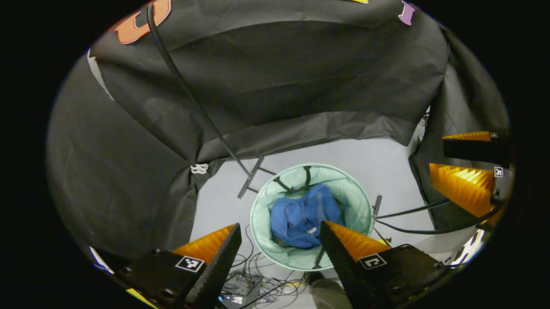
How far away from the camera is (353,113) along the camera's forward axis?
0.669 m

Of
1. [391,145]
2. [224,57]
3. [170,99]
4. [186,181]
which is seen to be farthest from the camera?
[186,181]

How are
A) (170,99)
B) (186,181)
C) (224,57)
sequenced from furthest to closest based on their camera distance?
(186,181) → (170,99) → (224,57)

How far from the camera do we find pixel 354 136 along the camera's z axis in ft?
2.462

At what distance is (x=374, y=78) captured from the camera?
0.479 metres

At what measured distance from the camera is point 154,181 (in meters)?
0.624

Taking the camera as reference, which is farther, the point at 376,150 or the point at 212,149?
the point at 212,149

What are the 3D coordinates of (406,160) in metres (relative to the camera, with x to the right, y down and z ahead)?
(0.680, 0.027, 0.599)

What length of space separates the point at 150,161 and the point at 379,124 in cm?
118.1

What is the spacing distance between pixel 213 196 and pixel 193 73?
0.731 m

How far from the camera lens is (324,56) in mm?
451

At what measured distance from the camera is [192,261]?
0.060 m

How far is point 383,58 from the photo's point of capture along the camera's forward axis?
38.2cm

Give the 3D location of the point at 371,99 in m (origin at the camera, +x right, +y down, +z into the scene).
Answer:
(0.441, -0.294, 0.575)

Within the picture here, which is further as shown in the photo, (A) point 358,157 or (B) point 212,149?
(B) point 212,149

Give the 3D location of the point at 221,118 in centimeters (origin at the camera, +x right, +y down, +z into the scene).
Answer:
(-24.7, -19.0, 67.4)

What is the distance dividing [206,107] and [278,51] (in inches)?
15.45

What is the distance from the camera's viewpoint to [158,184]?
655 millimetres

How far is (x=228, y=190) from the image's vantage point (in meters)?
0.822

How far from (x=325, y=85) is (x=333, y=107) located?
5.26 inches

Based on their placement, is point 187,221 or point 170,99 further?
point 187,221

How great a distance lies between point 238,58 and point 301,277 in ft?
3.183

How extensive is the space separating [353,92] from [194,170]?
3.278 ft
